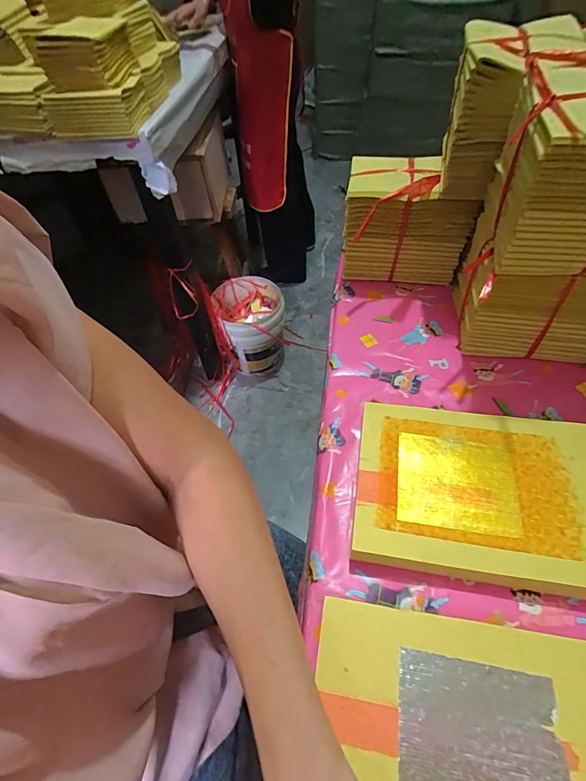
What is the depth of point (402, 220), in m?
0.495
